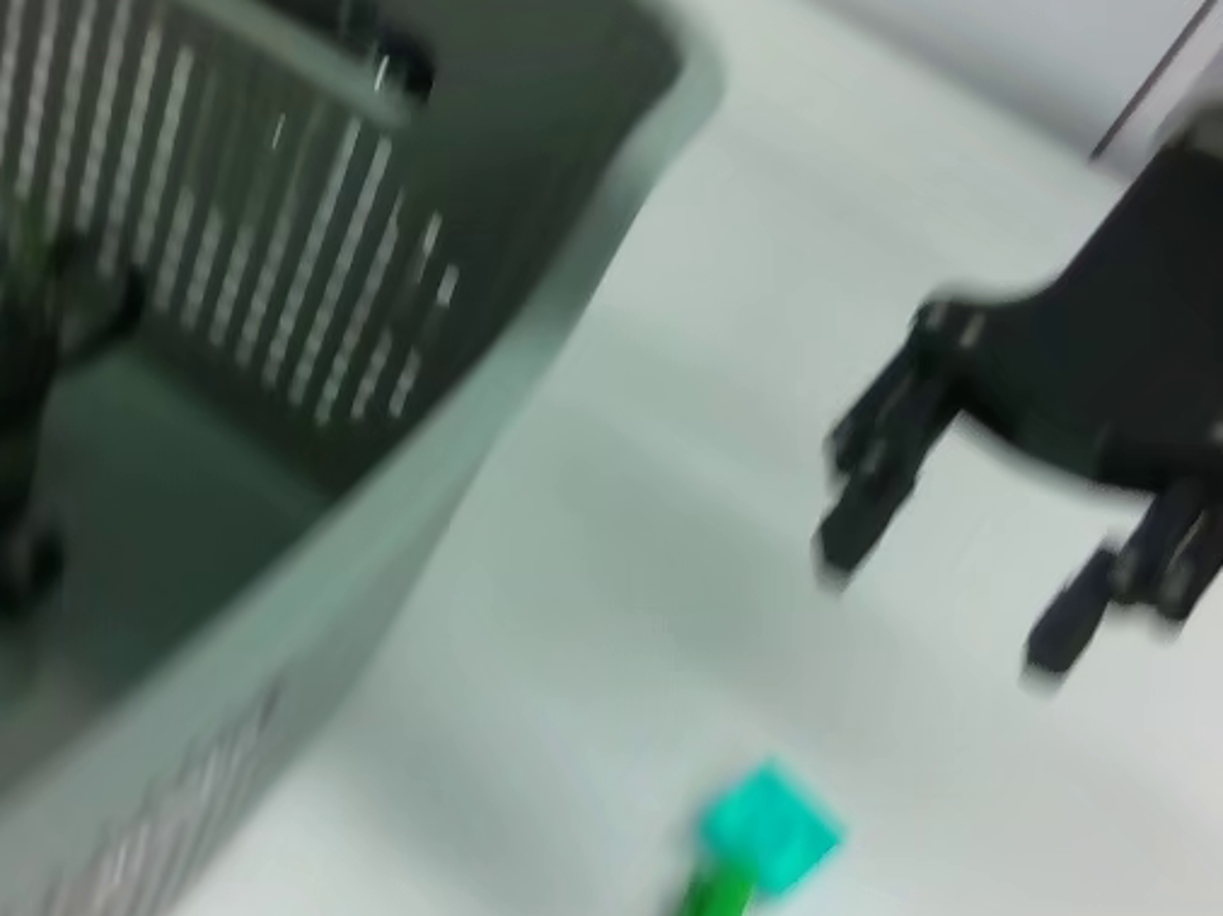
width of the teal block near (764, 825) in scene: 29 mm
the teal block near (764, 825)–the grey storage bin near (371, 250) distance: 190 mm
